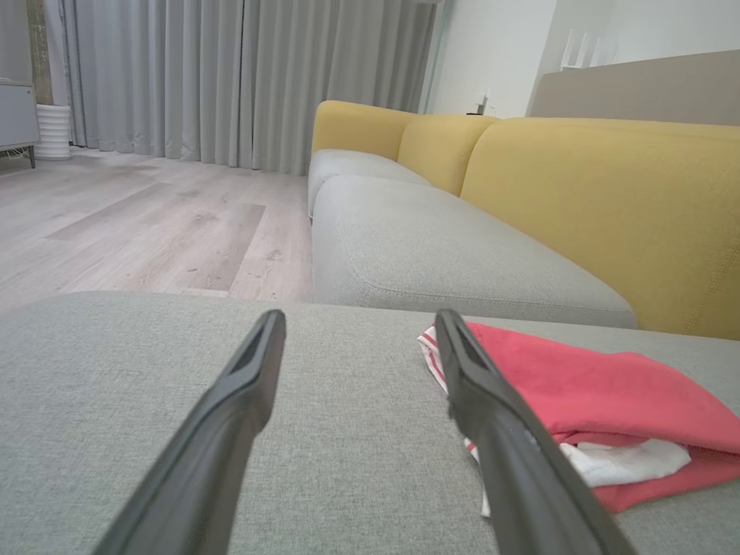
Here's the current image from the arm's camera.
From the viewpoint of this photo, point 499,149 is 1.37 m away.
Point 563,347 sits 0.29 m from the camera.
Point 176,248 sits 1.43 m from the camera.
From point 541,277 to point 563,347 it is 0.43 m.
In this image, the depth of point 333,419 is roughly 0.24 m.
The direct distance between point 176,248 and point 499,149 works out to 1.26 m.
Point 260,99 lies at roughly 3.25 m from the camera.
